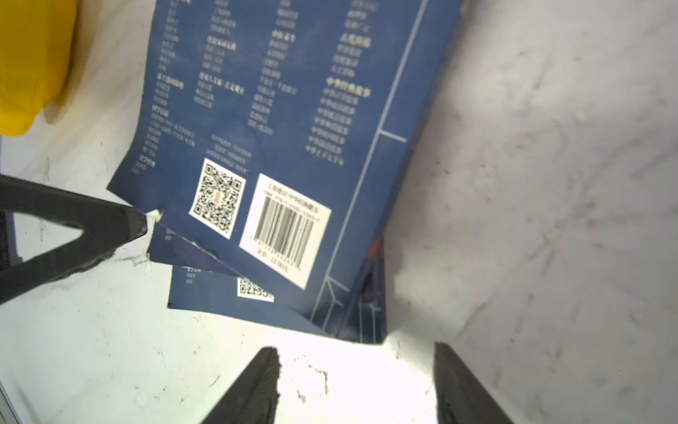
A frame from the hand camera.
range to the surface at [115, 404] (cm):
23.8
lens-to-surface at [409, 285] distance (cm):
11.2
point-to-point distance the surface at [92, 172]–the surface at [494, 20] (cm):
31.6
depth to the surface at [182, 173] (cm):
13.9
distance from camera to the surface at [453, 143] (cm):
10.0
viewer distance to the surface at [494, 20] (cm):
9.1
deeper object, the surface at [181, 154] vs the surface at [92, 172]:
surface at [92, 172]
